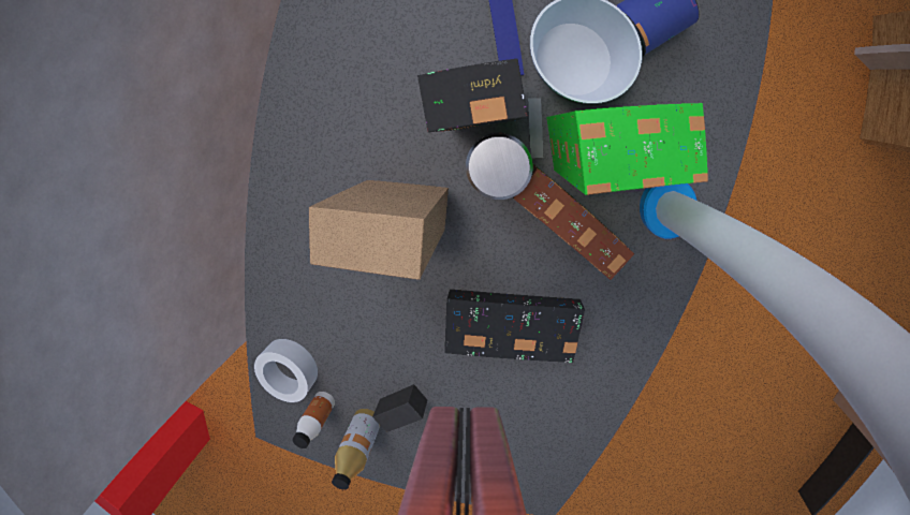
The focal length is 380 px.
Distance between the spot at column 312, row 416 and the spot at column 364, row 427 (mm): 96mm
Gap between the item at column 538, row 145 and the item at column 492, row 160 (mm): 7mm
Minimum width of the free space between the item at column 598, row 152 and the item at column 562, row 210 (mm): 11mm
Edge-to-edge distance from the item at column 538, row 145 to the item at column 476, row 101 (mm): 17mm
